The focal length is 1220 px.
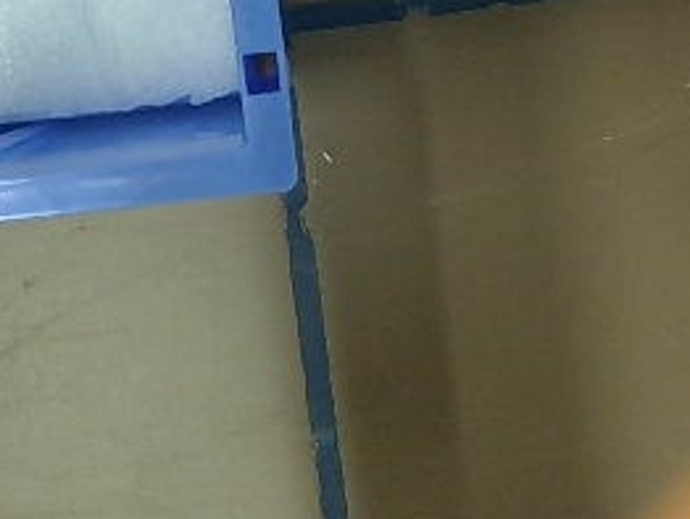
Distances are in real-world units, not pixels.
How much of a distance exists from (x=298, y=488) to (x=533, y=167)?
146 mm

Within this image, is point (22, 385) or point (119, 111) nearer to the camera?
point (119, 111)

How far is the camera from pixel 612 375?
0.456 metres

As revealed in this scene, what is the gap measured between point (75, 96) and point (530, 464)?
21.4cm

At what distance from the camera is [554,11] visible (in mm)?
430

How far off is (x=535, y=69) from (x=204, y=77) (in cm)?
12.0

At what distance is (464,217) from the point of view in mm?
441

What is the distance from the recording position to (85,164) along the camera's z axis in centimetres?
30.5

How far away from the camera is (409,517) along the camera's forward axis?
461 millimetres

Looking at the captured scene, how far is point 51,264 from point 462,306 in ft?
0.490

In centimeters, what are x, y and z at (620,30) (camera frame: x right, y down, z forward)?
(9.6, -8.1, 43.2)

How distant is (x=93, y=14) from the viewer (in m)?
0.389

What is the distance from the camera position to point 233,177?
29.6cm

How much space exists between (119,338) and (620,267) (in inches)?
7.21

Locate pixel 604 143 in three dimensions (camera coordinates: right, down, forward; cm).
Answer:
(9.2, -4.1, 44.0)

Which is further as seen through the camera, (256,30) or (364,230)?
(364,230)

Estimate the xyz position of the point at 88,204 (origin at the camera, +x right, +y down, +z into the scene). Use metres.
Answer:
(-0.062, -0.013, 0.293)

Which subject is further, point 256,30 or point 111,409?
point 111,409

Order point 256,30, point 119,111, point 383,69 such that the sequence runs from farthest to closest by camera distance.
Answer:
1. point 383,69
2. point 119,111
3. point 256,30

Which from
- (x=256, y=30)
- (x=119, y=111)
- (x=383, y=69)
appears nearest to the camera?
(x=256, y=30)

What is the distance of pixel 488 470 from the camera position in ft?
1.509

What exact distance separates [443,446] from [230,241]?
110mm

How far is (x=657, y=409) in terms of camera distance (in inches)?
18.11
